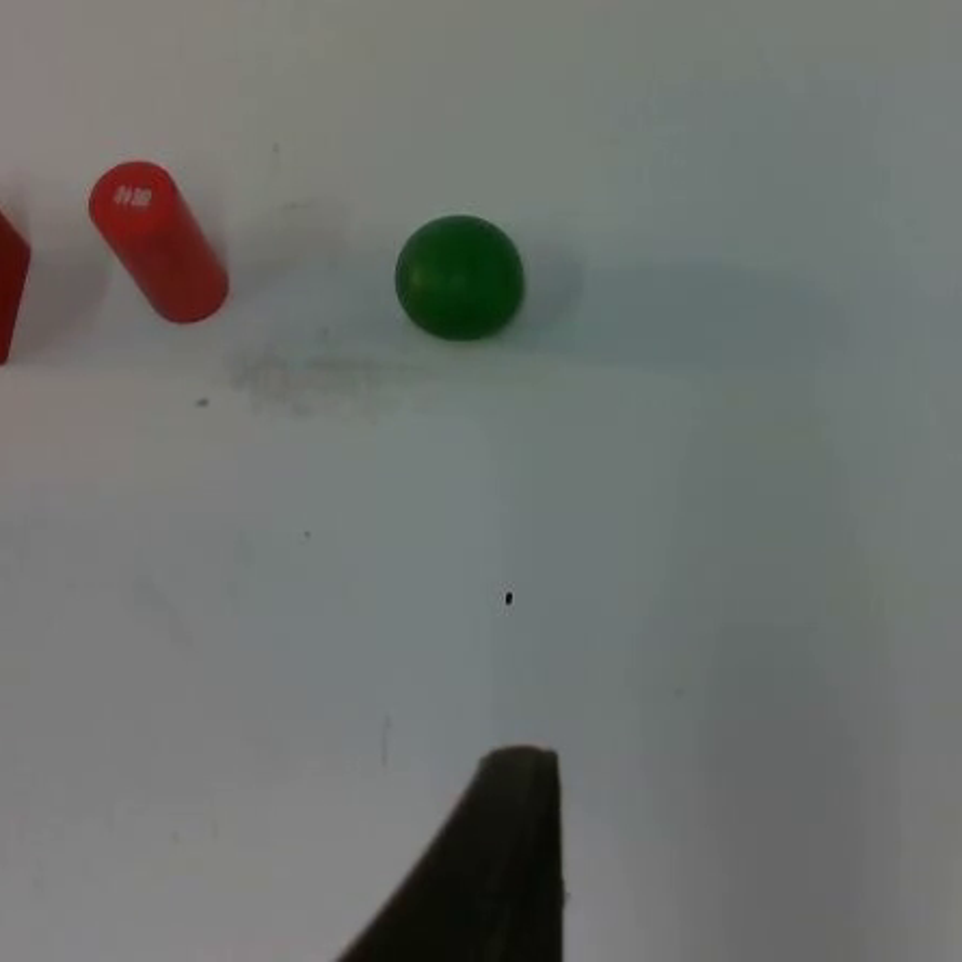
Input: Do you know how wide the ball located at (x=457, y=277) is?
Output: It's about 4.4 centimeters across.
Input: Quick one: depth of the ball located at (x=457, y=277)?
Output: It's roughly 44.4 centimeters from the lens.
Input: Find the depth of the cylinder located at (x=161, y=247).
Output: Close to 43.6 centimeters.
